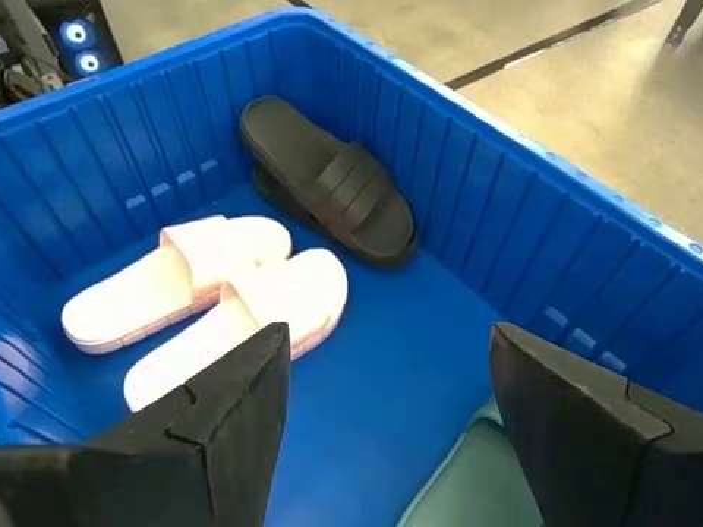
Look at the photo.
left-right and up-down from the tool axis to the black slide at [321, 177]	left 47 mm; down 40 mm
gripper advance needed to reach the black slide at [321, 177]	400 mm
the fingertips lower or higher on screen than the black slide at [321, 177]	lower
